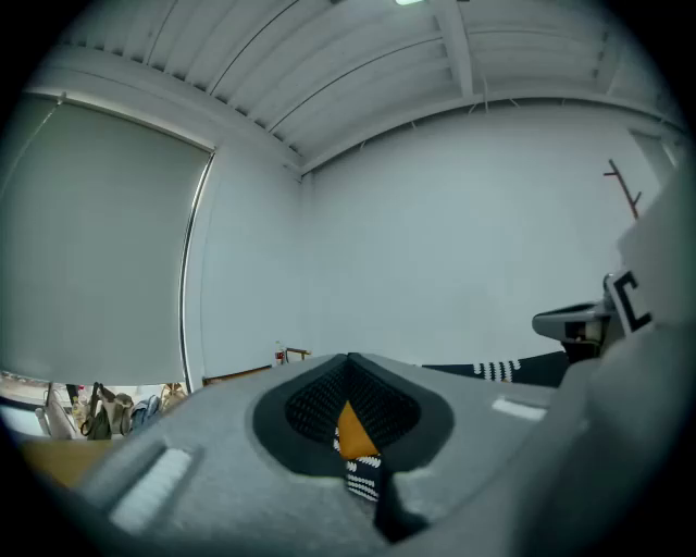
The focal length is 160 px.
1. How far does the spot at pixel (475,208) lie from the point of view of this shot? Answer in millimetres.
roughly 940mm
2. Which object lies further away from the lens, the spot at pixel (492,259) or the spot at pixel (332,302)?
the spot at pixel (332,302)
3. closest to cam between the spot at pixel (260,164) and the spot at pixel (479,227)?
the spot at pixel (479,227)
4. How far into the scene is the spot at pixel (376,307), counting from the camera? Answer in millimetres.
roughly 1275mm
